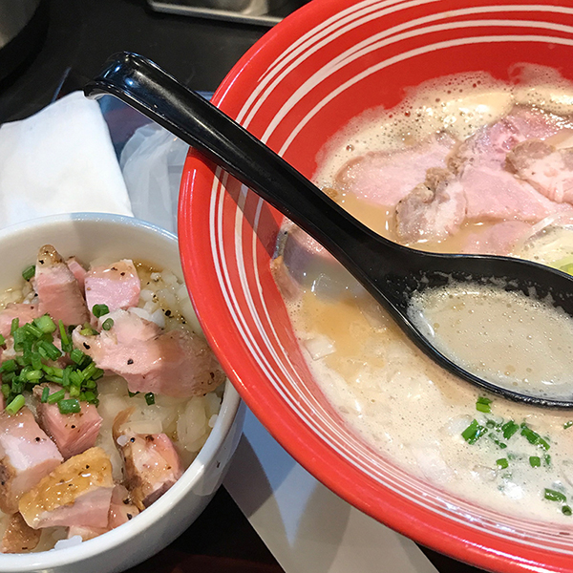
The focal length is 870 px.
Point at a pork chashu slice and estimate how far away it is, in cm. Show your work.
Pixel: (72, 494)
Edge pixels: (26, 520), (111, 470)
Apparent size = √((111 - 26)² + (520 - 470)²) = 99 px
Real size ≈ 3.0 cm
Depth = focal length × real size / apparent size = 870 × 3.0 / 99 = 26.4 cm
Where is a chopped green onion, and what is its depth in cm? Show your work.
Pixel: (64, 337)
Edge pixels: (59, 320), (69, 351)
Apparent size = √((69 - 59)² + (351 - 320)²) = 33 px
Real size ≈ 1.1 cm
Depth = focal length × real size / apparent size = 870 × 1.1 / 33 = 29.0 cm
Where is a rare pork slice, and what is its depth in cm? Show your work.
Pixel: (153, 356)
Edge pixels: (73, 333), (223, 379)
Apparent size = √((223 - 73)² + (379 - 333)²) = 157 px
Real size ≈ 5.3 cm
Depth = focal length × real size / apparent size = 870 × 5.3 / 157 = 29.4 cm
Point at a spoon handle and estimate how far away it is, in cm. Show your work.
Pixel: (244, 161)
Edge pixels: (107, 61), (393, 267)
Apparent size = √((393 - 107)² + (267 - 61)²) = 352 px
Real size ≈ 10.0 cm
Depth = focal length × real size / apparent size = 870 × 10.0 / 352 = 24.7 cm
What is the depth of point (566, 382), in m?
0.27
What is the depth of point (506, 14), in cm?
29.6
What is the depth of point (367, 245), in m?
0.27
